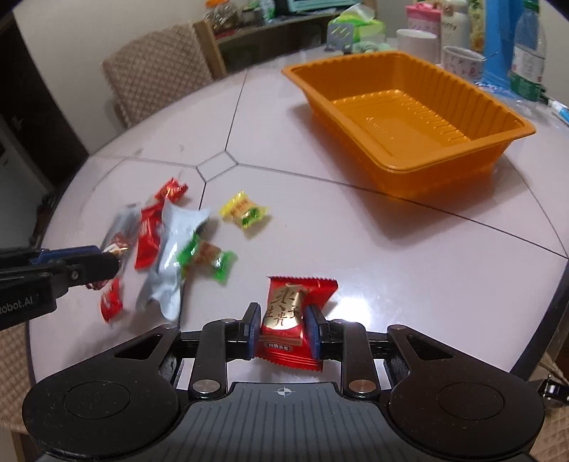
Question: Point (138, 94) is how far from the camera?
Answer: 880 mm

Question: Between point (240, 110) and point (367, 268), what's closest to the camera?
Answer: point (367, 268)

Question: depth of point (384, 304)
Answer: 181 mm

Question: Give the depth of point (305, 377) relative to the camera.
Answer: 163 mm

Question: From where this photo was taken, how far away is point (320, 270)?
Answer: 208 mm

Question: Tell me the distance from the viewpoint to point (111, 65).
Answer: 734 mm

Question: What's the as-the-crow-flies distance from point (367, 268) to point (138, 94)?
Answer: 1178 mm

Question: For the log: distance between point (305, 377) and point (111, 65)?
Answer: 1251 mm

